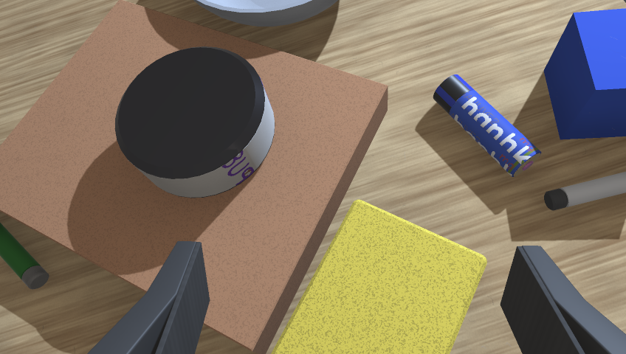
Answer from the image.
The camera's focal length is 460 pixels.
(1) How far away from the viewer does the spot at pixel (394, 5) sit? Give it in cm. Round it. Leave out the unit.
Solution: 34
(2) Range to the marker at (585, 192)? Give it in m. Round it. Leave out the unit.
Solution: 0.25
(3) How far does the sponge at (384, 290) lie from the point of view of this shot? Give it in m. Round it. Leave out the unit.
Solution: 0.22
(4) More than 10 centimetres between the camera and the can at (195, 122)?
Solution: yes
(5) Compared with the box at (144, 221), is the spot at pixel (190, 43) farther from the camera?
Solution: yes
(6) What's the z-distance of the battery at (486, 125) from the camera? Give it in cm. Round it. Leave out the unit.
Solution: 27
